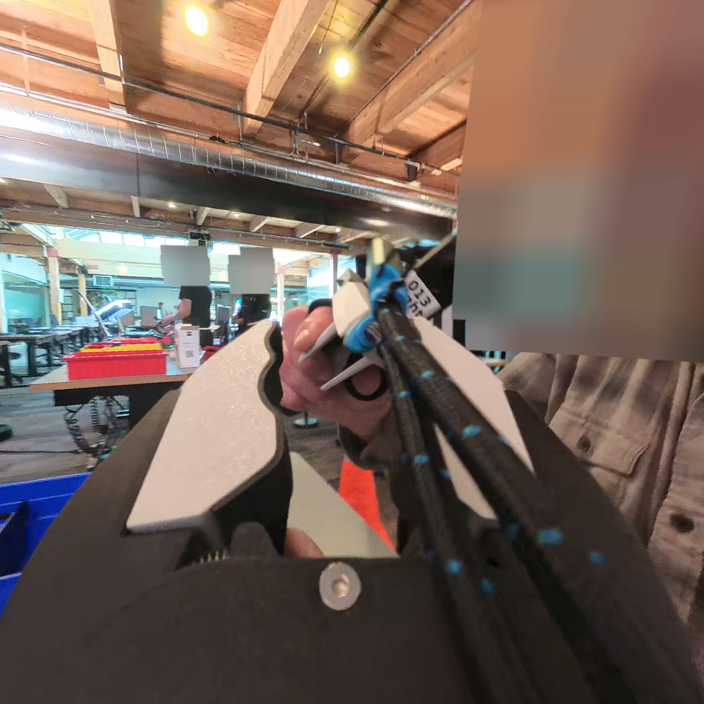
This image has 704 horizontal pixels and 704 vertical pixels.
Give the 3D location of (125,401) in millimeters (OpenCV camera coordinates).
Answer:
(-2738, 592, 4034)

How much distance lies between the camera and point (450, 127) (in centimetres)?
424.2

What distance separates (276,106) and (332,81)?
727mm

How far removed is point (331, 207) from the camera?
4.767 metres

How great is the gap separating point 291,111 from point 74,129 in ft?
7.058

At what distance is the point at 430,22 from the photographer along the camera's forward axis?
9.031 ft

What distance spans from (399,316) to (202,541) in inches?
3.44

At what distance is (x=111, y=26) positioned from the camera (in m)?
2.300

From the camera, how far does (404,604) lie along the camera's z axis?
0.156 ft

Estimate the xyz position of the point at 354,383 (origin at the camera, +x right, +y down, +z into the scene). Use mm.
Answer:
(1, 22, 244)

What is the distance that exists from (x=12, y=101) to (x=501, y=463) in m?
4.330

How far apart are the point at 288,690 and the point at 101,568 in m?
0.036

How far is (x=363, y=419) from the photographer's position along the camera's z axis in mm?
281

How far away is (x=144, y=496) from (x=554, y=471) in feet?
0.266

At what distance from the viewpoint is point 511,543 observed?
59mm

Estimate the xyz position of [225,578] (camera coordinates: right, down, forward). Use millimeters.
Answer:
(-19, 33, 49)

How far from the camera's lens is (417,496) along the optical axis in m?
0.068

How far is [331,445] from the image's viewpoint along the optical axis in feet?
9.444
